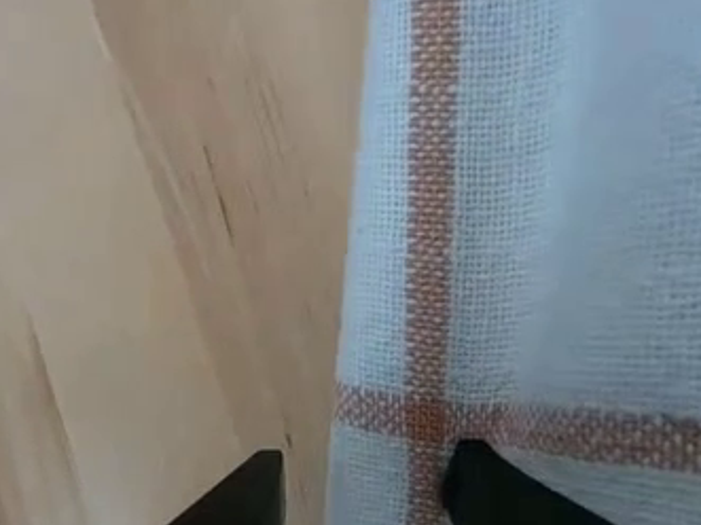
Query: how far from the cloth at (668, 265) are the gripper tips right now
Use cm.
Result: 5.2 cm
